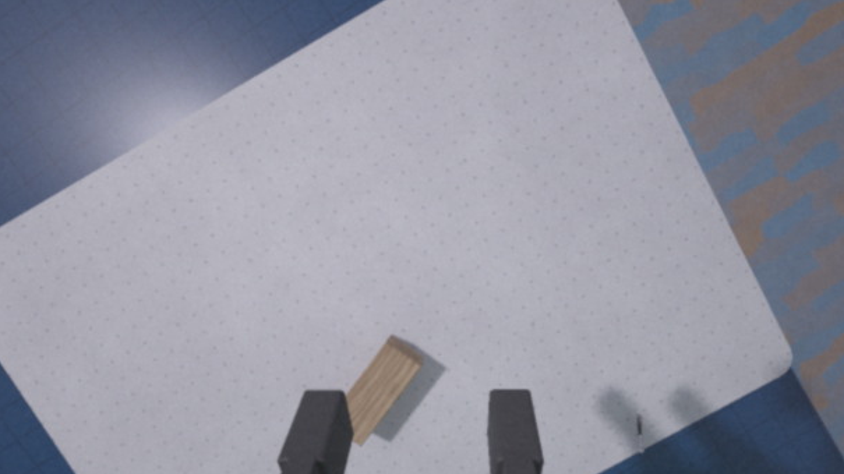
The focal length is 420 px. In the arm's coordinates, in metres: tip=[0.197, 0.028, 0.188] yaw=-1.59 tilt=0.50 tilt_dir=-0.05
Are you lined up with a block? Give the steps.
Block: at (381, 386)
Spot straight below the gripper: (439, 309)
Offset right in the image ≈ -0.039 m
Offset up in the image ≈ -0.047 m
Image right, in the arm's axes = (cos(yaw), sin(yaw)) = (cos(-1.59), sin(-1.59)) = (-0.019, -1.000)
Image up, in the arm's axes = (-sin(yaw), cos(yaw)) = (1.000, -0.019)
Move = offset right × image right + offset up × image up = -0.039 × (-0.019, -1.000) + (-0.047) × (1.000, -0.019) = (-0.046, 0.040) m
Target = tip + move = (0.197, 0.028) + (-0.046, 0.040) = (0.151, 0.068) m
Distance to move = √((-0.046)² + 0.040²) = 0.061 m
Lined up (within 0.02 m)? 0.061 ≥ 0.02, so no
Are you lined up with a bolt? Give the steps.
Bolt: at (639, 434)
Spot straight below the gripper: (439, 309)
Offset right in the image ≈ 0.145 m
Offset up in the image ≈ -0.092 m
Image right, in the arm's axes = (cos(yaw), sin(yaw)) = (cos(-1.59), sin(-1.59)) = (-0.019, -1.000)
Image up, in the arm's axes = (-sin(yaw), cos(yaw)) = (1.000, -0.019)
Move = offset right × image right + offset up × image up = 0.145 × (-0.019, -1.000) + (-0.092) × (1.000, -0.019) = (-0.095, -0.143) m
Target = tip + move = (0.197, 0.028) + (-0.095, -0.143) = (0.102, -0.115) m
Distance to move = √((-0.095)² + (-0.143)²) = 0.172 m
Lined up (within 0.02 m)? 0.172 ≥ 0.02, so no
